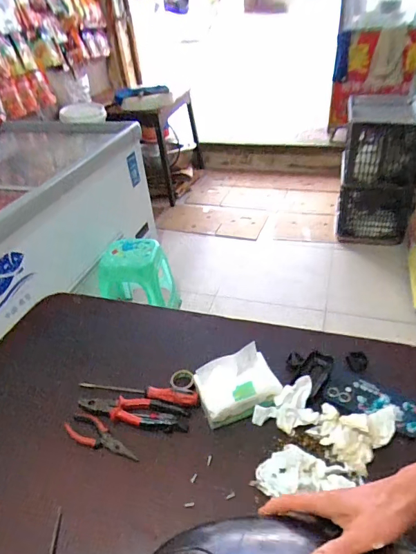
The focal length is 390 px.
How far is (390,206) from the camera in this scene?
95.75 inches

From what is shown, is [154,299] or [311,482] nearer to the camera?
[311,482]

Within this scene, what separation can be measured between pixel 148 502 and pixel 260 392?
253 millimetres

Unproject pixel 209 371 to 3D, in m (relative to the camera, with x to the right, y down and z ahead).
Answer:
(0.003, 0.166, 0.686)

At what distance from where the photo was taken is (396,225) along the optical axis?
8.098 feet

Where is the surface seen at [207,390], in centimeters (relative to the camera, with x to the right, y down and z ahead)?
(-0.1, 19.8, 67.8)

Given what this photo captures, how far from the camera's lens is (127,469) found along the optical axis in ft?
2.122

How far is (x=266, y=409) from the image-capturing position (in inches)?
27.07

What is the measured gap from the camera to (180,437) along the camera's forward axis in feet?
2.247

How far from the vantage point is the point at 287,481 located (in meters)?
0.599

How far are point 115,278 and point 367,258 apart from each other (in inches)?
64.81

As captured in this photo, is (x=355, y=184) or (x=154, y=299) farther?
(x=355, y=184)

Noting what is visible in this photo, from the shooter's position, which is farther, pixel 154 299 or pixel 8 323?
pixel 154 299

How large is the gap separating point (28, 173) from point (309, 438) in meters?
2.214

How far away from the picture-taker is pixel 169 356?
930 millimetres

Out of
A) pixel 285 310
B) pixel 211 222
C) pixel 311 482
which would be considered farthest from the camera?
pixel 211 222

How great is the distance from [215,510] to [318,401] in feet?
0.838

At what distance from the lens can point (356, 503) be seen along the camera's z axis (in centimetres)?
40.5

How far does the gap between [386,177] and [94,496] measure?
2373mm

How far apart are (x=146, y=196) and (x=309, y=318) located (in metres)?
1.126

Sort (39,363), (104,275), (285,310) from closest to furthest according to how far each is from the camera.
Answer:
(39,363)
(104,275)
(285,310)

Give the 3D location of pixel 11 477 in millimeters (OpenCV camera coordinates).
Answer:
(-339, 347, 671)

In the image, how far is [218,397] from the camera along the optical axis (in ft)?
2.220
